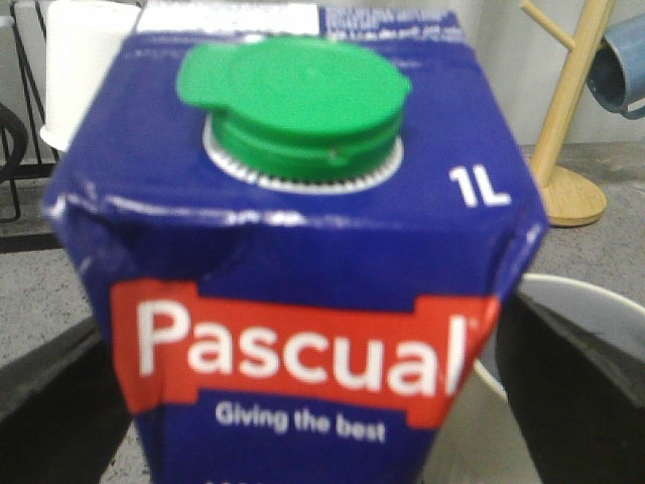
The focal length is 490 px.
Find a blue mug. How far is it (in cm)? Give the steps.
Position in the image: (619, 86)
Edges: (615, 24), (615, 112)
Size in the image = 112 - 24 = 88 px
Physical size ≈ 7.2 cm
Depth = focal length * physical size / size in the image = 490 * 7.2 / 88 = 40.1 cm
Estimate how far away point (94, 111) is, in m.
0.07
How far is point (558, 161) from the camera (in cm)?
57.2
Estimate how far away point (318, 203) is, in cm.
5.6
